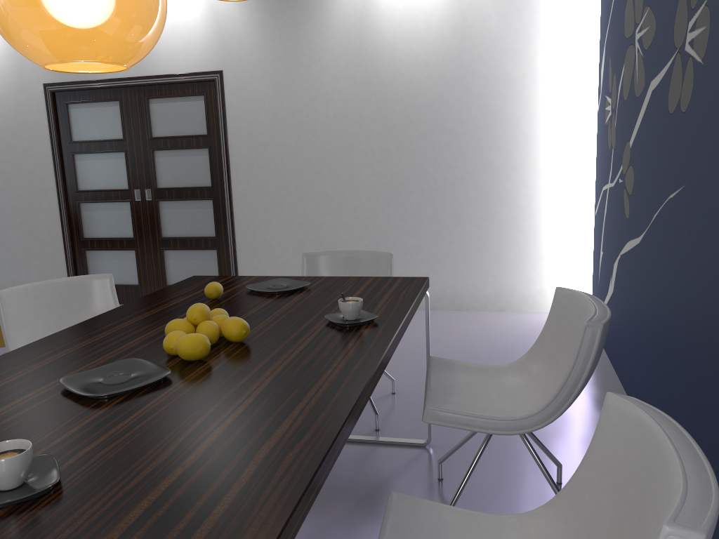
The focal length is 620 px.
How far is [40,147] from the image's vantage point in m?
5.79

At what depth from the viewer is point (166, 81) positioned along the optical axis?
212 inches

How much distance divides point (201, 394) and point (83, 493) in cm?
44

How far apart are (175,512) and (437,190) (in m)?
4.30

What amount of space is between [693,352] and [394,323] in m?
1.07

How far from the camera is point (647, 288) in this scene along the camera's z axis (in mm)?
2856

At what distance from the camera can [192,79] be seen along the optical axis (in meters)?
5.33

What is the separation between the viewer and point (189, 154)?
551 centimetres

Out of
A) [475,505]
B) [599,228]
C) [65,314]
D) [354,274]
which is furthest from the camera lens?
[599,228]

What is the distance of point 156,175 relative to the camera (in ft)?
18.4

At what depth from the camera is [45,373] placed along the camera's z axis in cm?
165

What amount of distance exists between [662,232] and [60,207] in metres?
5.23

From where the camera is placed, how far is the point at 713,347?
196 cm

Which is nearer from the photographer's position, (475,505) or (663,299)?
(475,505)

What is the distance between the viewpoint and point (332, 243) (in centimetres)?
533

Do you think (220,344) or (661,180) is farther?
(661,180)

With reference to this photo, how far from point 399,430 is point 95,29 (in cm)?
231

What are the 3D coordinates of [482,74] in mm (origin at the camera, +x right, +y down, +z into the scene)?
(952, -1505, 4810)

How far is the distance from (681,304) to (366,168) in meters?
3.20

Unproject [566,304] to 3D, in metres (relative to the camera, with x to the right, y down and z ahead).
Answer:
(0.76, 0.13, 2.27)

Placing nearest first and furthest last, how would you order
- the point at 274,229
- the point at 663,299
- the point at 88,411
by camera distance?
the point at 88,411
the point at 663,299
the point at 274,229

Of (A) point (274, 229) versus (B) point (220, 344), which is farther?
(A) point (274, 229)

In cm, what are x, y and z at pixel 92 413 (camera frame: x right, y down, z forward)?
(-59, 32, 138)
